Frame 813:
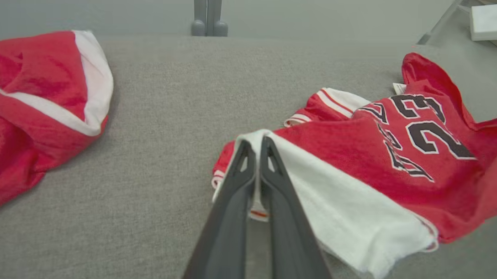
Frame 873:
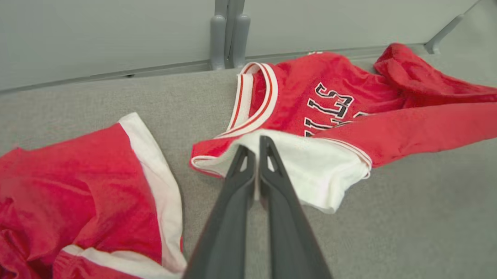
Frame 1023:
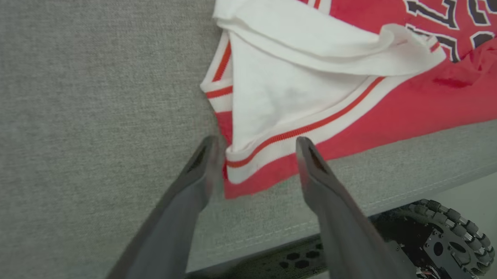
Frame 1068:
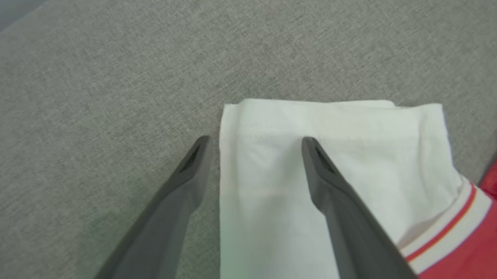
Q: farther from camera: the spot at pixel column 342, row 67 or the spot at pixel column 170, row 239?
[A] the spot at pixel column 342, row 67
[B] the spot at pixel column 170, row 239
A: [A]
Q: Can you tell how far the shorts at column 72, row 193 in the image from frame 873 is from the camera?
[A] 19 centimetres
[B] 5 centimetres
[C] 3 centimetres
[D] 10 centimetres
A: [A]
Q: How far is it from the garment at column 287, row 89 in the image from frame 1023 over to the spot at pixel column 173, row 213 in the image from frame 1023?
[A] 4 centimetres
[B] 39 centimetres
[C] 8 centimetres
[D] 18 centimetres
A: [C]
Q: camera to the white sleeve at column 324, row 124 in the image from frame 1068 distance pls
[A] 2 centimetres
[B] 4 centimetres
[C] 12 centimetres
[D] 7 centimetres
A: [C]
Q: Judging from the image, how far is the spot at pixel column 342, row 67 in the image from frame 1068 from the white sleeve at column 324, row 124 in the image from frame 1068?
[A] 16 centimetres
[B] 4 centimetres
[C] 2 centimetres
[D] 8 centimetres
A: [B]
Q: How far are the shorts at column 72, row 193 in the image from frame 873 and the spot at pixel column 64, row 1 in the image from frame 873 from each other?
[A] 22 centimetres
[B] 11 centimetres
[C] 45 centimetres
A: [C]
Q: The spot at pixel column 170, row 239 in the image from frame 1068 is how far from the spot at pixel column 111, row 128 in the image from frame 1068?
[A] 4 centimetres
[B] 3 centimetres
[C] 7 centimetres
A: [C]
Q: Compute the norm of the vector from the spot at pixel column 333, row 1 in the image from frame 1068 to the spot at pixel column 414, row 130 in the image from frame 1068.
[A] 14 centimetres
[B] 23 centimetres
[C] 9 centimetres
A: [C]
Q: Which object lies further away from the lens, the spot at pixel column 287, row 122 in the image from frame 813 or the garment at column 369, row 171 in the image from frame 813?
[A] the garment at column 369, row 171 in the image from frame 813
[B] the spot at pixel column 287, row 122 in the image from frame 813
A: [B]
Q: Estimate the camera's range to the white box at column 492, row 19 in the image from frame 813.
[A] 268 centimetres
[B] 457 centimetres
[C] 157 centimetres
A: [C]
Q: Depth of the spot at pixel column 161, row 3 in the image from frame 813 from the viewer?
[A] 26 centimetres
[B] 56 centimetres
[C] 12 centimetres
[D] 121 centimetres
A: [B]
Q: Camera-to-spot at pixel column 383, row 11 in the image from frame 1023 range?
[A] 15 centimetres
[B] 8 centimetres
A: [A]
